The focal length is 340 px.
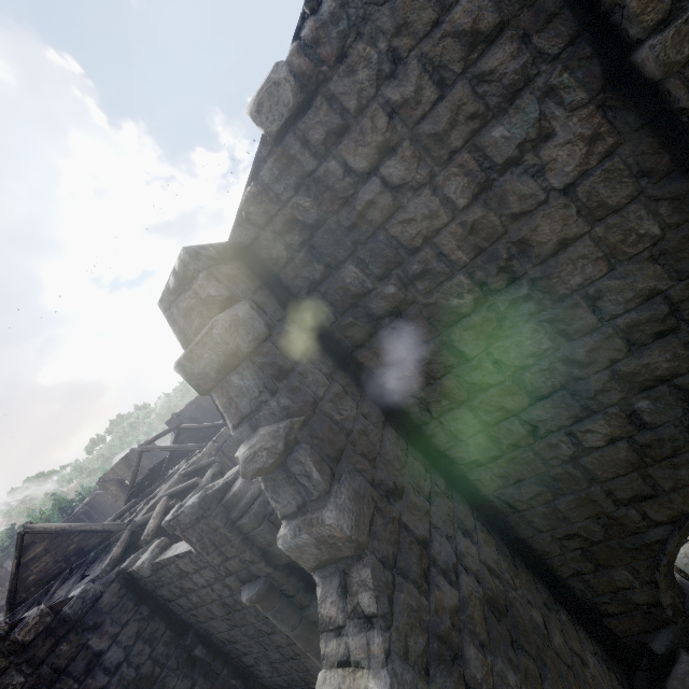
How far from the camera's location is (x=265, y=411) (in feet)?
11.1

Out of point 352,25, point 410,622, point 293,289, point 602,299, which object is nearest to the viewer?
point 410,622

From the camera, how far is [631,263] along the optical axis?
3404 mm

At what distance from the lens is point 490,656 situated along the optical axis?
338cm

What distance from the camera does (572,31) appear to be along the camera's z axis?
113 inches

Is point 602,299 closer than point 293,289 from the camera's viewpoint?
Yes

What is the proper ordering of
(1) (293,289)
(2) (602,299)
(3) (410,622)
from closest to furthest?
(3) (410,622)
(2) (602,299)
(1) (293,289)

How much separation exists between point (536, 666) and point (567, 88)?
5876 mm

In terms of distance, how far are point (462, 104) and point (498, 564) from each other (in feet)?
17.7

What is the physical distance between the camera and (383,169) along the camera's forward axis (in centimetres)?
364

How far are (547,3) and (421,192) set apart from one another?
5.52ft

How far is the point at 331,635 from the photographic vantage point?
9.73ft

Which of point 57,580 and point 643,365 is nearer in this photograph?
point 643,365

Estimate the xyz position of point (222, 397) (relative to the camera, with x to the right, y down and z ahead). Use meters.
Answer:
(-1.29, 0.56, 3.64)

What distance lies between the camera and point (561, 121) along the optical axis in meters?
3.12

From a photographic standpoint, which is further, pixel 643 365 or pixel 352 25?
pixel 643 365

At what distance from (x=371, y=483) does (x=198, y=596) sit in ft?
25.7

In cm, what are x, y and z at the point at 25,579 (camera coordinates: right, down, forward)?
(-1629, 1200, 1758)

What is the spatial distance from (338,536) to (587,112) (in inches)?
170

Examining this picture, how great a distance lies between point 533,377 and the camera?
411 cm

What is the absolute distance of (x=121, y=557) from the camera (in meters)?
17.0

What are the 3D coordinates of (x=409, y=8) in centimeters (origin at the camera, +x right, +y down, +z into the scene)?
(58, -300, 308)

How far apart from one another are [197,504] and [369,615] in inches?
181
